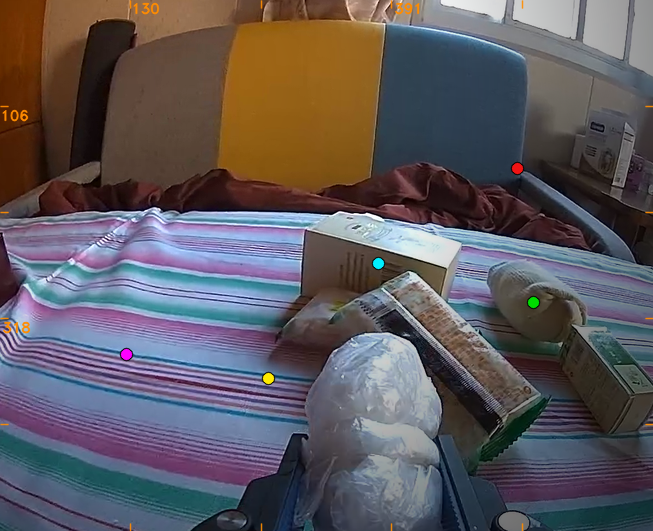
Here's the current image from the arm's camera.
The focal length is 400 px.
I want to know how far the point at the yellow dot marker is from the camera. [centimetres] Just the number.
19.7
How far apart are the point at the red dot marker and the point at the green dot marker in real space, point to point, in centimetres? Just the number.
80.5
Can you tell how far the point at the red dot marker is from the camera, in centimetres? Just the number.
90.6
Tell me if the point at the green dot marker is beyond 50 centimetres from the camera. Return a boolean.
False
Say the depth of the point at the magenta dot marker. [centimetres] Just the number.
20.7
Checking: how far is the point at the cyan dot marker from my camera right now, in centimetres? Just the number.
24.8
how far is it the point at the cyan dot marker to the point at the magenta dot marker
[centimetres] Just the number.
16.3
